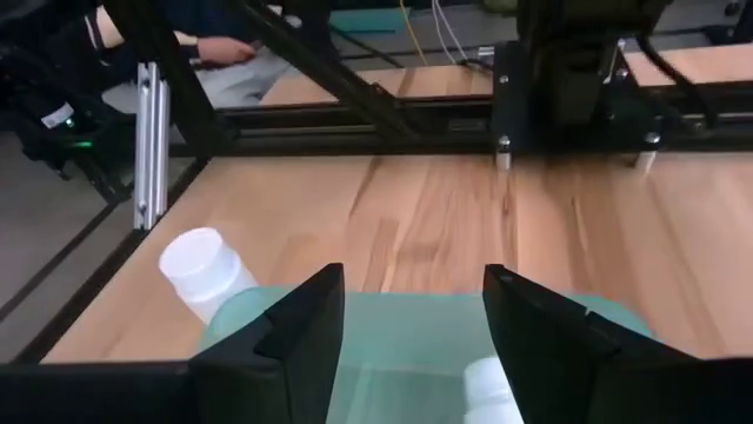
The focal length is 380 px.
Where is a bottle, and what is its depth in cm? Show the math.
Location: (207, 275)
Opposite edges: (178, 236), (226, 299)
Span in pixels = √((226 − 178)² + (299 − 236)²) = 79 px
True span ≈ 4.6 cm
Depth = focal length × true span / span in pixels = 380 × 4.6 / 79 = 22.1 cm
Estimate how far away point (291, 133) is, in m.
0.397
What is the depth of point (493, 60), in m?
0.418
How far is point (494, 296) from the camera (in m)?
0.096
